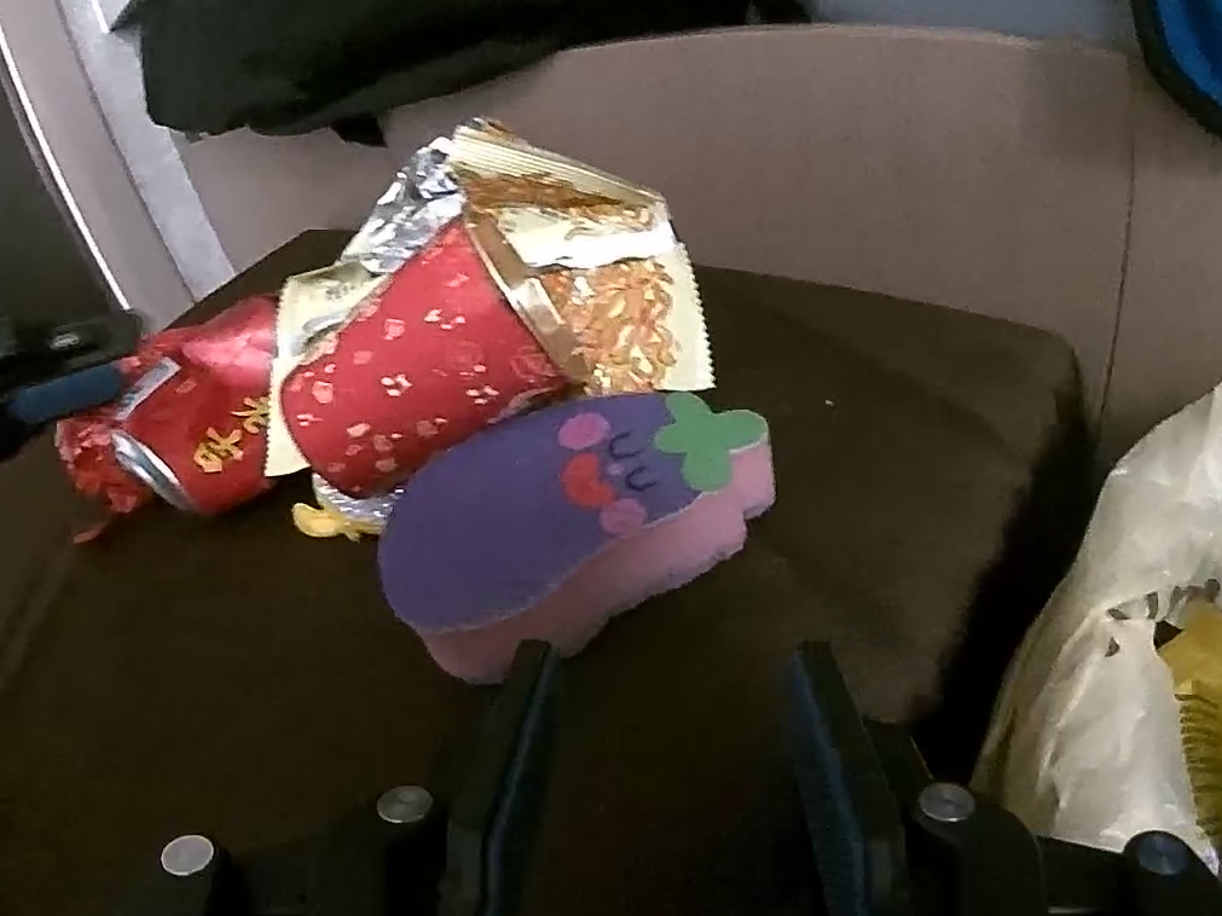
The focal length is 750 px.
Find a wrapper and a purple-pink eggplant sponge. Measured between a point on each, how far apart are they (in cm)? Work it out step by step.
Wrapper: at (603, 280), depth ≈ 24.8 cm
Purple-pink eggplant sponge: at (554, 522), depth ≈ 18.8 cm
Gap in the image plane ≈ 7.8 cm
Depth gap = 24.8 - 18.8 = 6.0 cm
Total distance = sqrt(gap in the image plane^2 + depth gap^2) = sqrt(7.8^2 + 6.0^2) = 9.8 cm
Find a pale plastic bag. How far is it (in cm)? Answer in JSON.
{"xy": [1136, 595], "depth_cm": 13.8}
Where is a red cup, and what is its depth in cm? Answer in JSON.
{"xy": [423, 388], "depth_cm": 19.8}
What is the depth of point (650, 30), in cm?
27.8
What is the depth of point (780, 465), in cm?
23.3
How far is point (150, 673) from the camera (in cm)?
21.5
